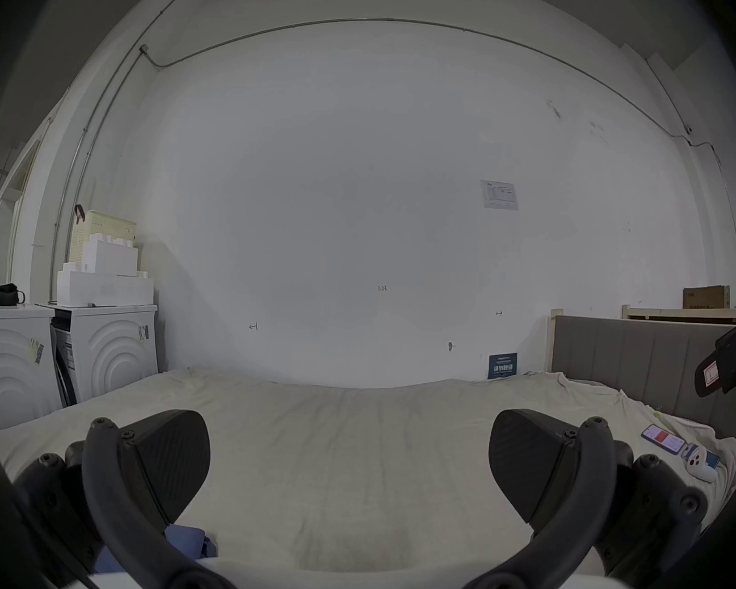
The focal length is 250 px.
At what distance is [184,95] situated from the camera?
120.1 centimetres

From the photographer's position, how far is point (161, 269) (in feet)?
3.881

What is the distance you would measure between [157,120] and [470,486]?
2.705m

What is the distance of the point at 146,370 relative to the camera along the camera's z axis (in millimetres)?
943

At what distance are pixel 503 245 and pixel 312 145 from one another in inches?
45.11

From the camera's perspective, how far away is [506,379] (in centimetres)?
108.2

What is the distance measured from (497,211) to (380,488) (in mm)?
1320

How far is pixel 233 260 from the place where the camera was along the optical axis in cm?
118.6

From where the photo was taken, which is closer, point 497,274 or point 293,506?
point 293,506

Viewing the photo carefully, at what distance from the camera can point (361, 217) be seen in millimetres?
1193

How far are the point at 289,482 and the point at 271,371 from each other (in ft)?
2.654

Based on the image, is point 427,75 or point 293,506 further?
point 427,75

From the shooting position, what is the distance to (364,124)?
1201 mm

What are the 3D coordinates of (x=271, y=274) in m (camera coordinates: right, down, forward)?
(-0.472, -0.097, 1.186)

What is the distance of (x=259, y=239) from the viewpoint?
1.188m

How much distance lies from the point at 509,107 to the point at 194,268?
2207 millimetres

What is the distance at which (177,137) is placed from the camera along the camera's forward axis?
1.195 meters

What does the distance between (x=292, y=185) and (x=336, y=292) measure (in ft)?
1.998

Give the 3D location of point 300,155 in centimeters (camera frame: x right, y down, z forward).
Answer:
(-35.1, -74.7, 119.6)

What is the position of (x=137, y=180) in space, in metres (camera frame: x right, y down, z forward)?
(-1.659, -0.827, 1.189)
